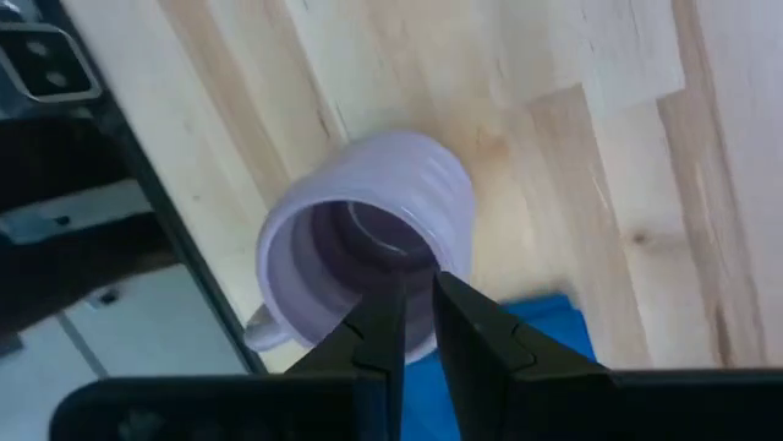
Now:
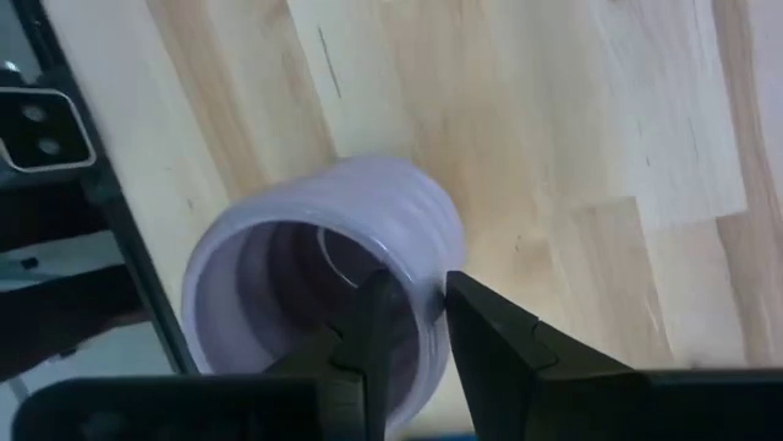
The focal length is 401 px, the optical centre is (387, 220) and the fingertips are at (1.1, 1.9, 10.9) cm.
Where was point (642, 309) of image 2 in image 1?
[593, 190]
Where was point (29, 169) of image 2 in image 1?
[40, 98]
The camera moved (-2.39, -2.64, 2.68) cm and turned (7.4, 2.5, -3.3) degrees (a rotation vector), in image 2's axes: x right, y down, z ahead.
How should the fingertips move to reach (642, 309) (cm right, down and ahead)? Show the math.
In image 1: (593, 190)
Lens distortion: small
With the camera's turn undone = (593, 190) rotated by (-7.4, -2.5, 3.3) degrees = (571, 253)
Parallax in x = 571 - 642 = -71 px
Pixels from centre = 571 - 387 = 184 px
Depth = (focal length * move right - pixels from centre * move ahead) / parallax = (401 * (-2.39) - 184 * 2.68) / (-71) = (-958.39 - 493.12) / (-71) = -1451.51 / (-71) = 20.4 cm
Right of the camera ~ 13.2 cm
Down from the camera ~ 4.6 cm
Offset = (right, down, depth) - fingertips = (13.2, 4.6, 20.4) - (1.1, 1.9, 10.9) = (12.1, 2.7, 9.5) cm
Between the fingers? no
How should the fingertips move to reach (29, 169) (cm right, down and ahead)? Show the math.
In image 1: (40, 98)
Lens distortion: small
With the camera's turn undone = (40, 98) rotated by (-7.4, -2.5, 3.3) degrees = (27, 129)
Parallax in y = 129 - 169 = -40 px
Pixels from centre = 129 - 220 = -91 px
Depth = (focal length * move down - pixels from centre * move ahead) / parallax = (401 * (-2.64) - (-91) * 2.68) / (-40) = (-1058.64 - (-243.88)) / (-40) = -814.76 / (-40) = 20.4 cm
Right of the camera ~ -18.5 cm
Down from the camera ~ -2.6 cm
Offset = (right, down, depth) - fingertips = (-18.5, -2.6, 20.4) - (1.1, 1.9, 10.9) = (-19.6, -4.5, 9.5) cm
Between the fingers? no
